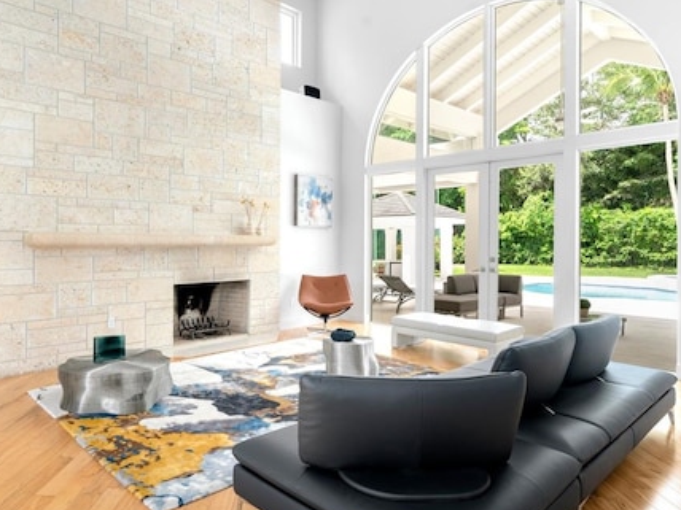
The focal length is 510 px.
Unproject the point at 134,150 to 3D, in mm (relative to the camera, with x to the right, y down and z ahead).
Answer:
(-2169, -1106, 5134)

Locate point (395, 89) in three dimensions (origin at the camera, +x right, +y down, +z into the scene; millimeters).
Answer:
(745, -2325, 7207)

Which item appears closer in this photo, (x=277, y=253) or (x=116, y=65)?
(x=116, y=65)

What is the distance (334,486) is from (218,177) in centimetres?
467

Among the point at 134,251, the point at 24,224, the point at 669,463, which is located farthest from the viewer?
the point at 134,251

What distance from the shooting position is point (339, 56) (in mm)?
7670

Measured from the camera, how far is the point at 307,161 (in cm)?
727

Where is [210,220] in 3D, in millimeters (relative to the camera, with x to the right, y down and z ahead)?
(-1533, -416, 5874)

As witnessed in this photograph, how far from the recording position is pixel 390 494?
1755mm

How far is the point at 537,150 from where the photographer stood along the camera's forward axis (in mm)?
5935

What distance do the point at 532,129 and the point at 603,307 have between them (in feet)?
6.78

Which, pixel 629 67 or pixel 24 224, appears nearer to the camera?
pixel 24 224

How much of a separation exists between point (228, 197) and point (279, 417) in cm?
321

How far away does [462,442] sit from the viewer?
6.09 ft

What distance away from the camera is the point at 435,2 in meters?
6.63

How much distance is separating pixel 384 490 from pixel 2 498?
1951 millimetres

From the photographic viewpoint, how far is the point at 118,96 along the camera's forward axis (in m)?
5.00

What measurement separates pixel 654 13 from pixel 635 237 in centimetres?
211

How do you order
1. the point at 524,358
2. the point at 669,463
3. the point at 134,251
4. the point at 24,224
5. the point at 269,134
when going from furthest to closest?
the point at 269,134
the point at 134,251
the point at 24,224
the point at 669,463
the point at 524,358

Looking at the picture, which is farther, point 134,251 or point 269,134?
point 269,134

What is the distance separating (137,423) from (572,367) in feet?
8.83

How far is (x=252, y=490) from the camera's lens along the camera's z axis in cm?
207

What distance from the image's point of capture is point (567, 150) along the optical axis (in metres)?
5.69
